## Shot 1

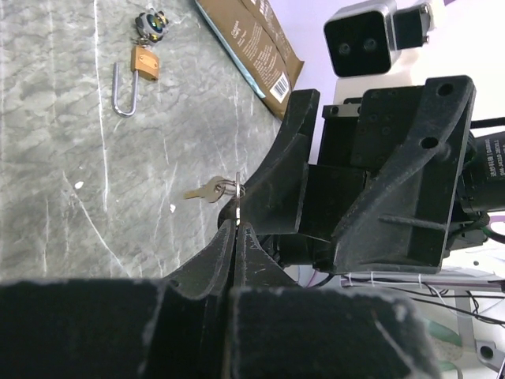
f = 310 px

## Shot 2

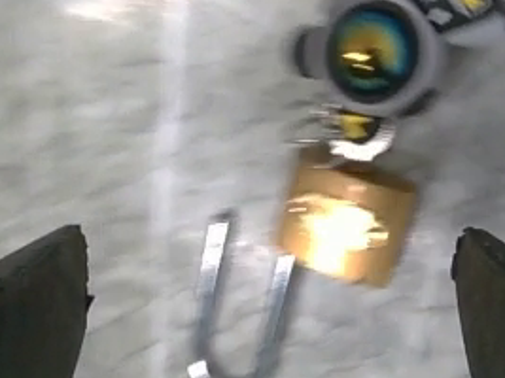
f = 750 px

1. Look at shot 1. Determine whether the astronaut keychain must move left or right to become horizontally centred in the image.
right
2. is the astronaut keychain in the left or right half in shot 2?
right
